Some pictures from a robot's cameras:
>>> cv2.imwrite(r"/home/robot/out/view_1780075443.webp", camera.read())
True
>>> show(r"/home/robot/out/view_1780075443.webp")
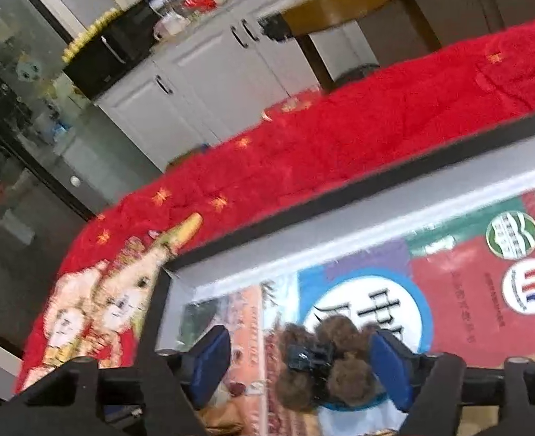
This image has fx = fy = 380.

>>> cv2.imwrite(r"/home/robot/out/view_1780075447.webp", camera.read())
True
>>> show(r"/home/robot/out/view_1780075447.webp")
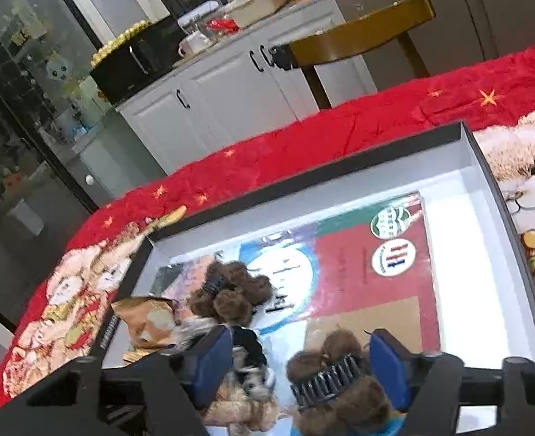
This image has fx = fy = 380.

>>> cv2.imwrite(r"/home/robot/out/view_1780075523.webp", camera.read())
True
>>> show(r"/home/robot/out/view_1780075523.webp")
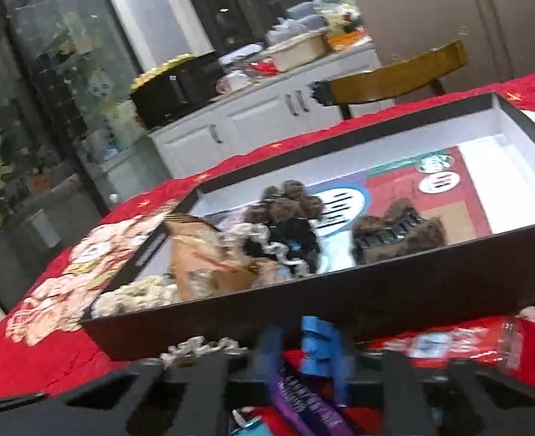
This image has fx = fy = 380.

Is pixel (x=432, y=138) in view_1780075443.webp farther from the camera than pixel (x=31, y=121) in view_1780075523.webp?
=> No.
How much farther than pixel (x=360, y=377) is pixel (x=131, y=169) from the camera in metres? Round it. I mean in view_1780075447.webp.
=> 2.08 m.
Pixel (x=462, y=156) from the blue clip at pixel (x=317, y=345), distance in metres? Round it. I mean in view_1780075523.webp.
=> 0.21 m.
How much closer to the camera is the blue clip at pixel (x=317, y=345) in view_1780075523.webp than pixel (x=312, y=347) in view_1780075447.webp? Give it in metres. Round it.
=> 0.08 m.
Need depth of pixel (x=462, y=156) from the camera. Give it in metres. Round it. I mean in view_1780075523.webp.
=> 0.27 m.
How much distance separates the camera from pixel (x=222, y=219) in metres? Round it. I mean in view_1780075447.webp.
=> 0.35 m.
